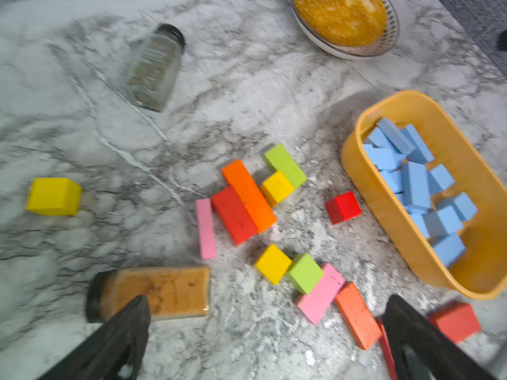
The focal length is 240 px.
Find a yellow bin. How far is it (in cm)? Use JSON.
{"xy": [497, 237], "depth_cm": 30.8}
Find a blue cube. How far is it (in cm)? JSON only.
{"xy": [422, 156], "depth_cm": 35.7}
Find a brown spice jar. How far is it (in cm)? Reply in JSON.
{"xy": [175, 289], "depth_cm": 21.7}
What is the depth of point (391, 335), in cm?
8.7
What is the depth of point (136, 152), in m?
0.290
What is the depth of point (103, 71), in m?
0.316
